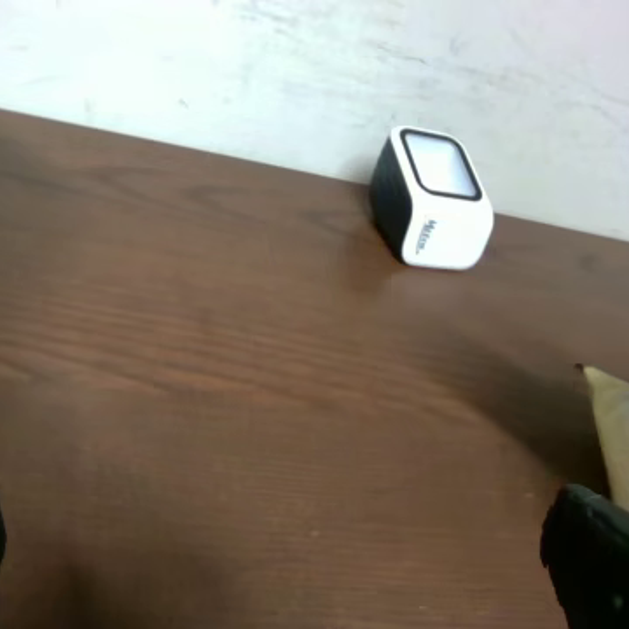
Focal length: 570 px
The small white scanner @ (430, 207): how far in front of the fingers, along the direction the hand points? Roughly 404 millimeters ahead of the tips.
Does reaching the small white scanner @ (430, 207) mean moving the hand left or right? Right for the small white scanner @ (430, 207).
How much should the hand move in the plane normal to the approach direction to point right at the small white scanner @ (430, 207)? It's 136 millimeters to the right and 57 millimeters down in the gripper's frame.
